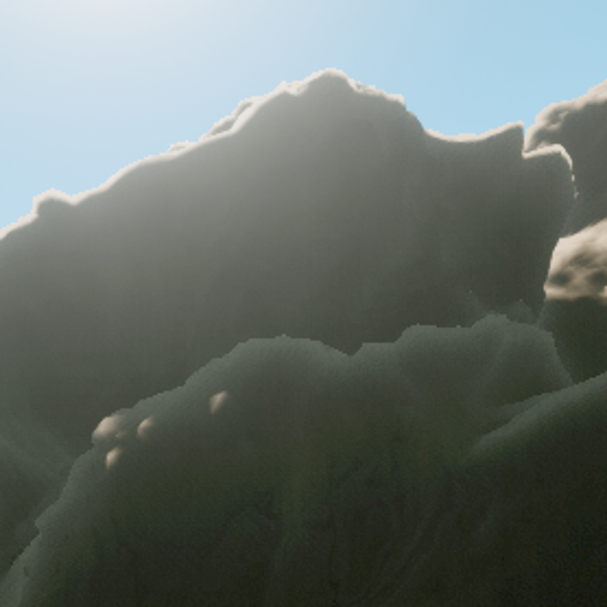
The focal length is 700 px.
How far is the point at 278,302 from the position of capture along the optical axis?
42.2m

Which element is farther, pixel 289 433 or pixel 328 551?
pixel 289 433

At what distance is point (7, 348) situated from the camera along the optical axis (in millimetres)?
47244

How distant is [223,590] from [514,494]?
10.7 meters

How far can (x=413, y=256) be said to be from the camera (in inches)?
1932

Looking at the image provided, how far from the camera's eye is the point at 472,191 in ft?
175

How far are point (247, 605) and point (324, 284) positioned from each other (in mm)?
23730

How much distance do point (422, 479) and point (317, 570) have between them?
522 centimetres

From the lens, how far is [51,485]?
4930cm

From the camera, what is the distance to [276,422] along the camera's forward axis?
25.1 metres

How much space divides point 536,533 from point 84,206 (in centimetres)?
3672

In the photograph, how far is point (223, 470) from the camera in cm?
2432

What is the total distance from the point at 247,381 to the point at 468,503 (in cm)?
943

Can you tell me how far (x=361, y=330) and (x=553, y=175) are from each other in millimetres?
23405

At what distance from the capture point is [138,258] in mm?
45617

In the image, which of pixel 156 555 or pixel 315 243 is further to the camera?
pixel 315 243

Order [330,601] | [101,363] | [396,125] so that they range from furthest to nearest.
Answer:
[396,125] → [101,363] → [330,601]

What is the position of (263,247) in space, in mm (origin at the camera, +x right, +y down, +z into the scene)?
(-2376, -3148, 42716)

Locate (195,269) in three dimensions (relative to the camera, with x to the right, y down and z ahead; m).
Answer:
(-6.52, -1.86, 43.24)

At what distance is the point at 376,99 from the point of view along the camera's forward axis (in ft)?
169

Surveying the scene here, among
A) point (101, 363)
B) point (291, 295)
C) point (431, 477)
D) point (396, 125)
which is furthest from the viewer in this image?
point (396, 125)

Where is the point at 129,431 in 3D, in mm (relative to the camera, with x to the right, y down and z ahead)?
(-6198, 4649, 24867)
